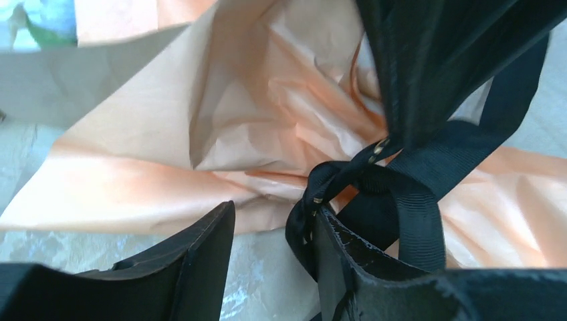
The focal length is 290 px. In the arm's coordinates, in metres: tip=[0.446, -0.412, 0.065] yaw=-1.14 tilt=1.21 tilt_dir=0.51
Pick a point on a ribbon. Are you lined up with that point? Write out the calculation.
Ribbon: pixel (400, 194)
Spot straight below the gripper: (288, 221)
Offset right in the picture ≈ 0.060 m
Offset up in the picture ≈ 0.000 m
Picture right, in the arm's axes = (cos(yaw), sin(yaw)) = (cos(-1.14), sin(-1.14)) = (0.418, -0.909)
Picture up, in the arm's axes = (-sin(yaw), cos(yaw)) = (0.909, 0.418)
Move = offset right × picture right + offset up × picture up = 0.060 × (0.418, -0.909) + 0.000 × (0.909, 0.418) = (0.025, -0.055) m
Goal = tip + move = (0.446, -0.412) + (0.025, -0.055) = (0.471, -0.467) m
Distance to move = √(0.025² + (-0.055)²) = 0.060 m
Lined up (within 0.02 m)? 0.060 ≥ 0.02, so no
